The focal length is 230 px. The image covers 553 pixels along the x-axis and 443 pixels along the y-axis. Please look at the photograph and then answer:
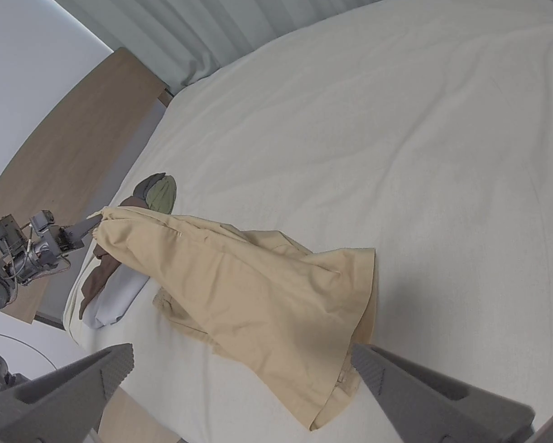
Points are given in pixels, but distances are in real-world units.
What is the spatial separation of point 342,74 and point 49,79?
135.3cm

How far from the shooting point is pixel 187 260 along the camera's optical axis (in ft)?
1.08

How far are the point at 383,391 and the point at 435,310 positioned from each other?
0.683ft

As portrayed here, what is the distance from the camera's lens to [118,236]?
0.34 metres

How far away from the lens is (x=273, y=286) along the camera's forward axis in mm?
262

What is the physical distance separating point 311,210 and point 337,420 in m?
0.29

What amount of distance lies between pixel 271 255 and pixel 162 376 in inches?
12.49

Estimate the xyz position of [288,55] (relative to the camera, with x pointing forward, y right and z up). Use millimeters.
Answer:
(798, 64, 633)

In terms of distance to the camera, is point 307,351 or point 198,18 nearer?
point 307,351

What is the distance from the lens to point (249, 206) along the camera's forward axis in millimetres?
459

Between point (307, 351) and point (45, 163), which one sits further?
point (45, 163)

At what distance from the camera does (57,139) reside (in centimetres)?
75.2

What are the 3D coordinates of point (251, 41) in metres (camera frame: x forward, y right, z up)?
(1.032, -0.102, 0.922)

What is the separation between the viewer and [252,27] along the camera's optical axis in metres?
0.97

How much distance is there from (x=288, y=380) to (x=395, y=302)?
15.4 cm

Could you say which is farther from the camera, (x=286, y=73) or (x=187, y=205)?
(x=286, y=73)

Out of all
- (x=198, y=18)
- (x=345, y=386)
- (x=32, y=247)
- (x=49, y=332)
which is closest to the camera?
(x=345, y=386)

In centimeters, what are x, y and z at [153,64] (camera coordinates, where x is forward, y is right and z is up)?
(110.6, -68.9, 93.5)

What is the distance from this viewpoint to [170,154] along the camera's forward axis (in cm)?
81.3

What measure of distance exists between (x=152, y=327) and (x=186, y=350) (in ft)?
0.39

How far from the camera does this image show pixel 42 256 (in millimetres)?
278

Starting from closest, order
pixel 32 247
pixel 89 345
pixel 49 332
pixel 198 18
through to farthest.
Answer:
pixel 32 247
pixel 89 345
pixel 49 332
pixel 198 18

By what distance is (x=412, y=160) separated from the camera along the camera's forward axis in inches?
13.04
